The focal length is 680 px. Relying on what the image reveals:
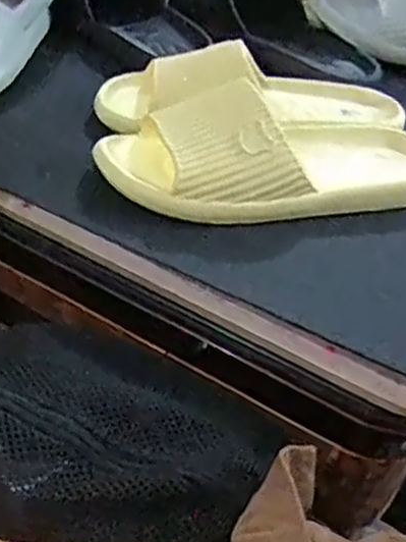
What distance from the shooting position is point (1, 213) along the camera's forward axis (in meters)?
0.467

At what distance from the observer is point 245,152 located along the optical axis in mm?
460

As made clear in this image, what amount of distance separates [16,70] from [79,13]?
0.130m

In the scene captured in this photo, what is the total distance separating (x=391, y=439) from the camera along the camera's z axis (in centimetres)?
39.6

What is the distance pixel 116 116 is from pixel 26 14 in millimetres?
162

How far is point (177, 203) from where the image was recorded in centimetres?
45.9

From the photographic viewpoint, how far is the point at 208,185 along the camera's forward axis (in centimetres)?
45.8

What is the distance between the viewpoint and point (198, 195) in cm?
45.8

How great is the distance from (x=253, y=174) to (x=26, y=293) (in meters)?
0.185

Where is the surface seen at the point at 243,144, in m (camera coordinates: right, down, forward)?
(0.025, -0.082, 0.459)

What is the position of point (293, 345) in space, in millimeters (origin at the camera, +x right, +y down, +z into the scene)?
(51, 44, 400)

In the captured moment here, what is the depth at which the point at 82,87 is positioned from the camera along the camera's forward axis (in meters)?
0.604

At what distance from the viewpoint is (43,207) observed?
0.467 meters

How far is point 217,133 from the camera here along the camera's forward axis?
18.01 inches

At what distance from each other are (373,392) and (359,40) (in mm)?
444

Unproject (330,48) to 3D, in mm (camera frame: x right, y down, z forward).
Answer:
(120, -215, 702)
